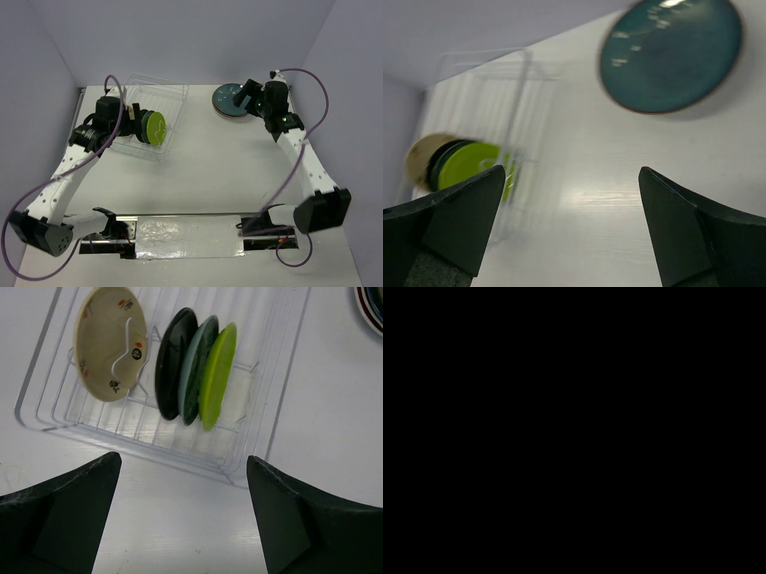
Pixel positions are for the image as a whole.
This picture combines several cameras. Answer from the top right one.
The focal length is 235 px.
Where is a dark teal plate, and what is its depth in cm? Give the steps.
Position in the image: (670, 54)
Opposite edges: (600, 56), (738, 56)
Size in pixels = 738 - 600 = 138 px
True size ≈ 20.9 cm
Distance from the camera = focal length × true size / size in pixels = 235 × 20.9 / 138 = 35.6 cm
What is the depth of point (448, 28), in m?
0.55
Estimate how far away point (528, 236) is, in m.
0.48
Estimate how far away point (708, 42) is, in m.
0.33
